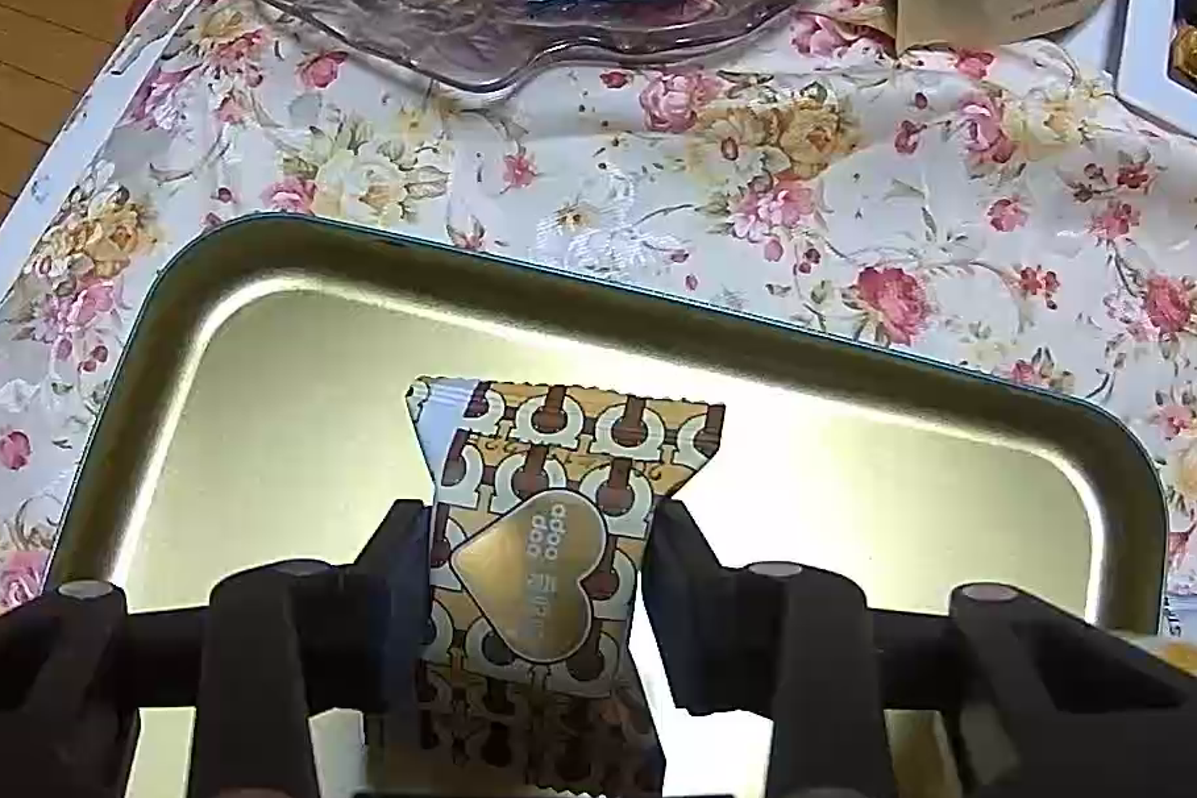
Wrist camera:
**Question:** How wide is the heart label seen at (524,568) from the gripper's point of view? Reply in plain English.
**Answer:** The estimated width of the heart label seen at (524,568) is 2.0 cm.

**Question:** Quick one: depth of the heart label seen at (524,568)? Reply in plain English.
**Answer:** Relative to the camera, the heart label seen at (524,568) sits at a depth of 13.4 cm.

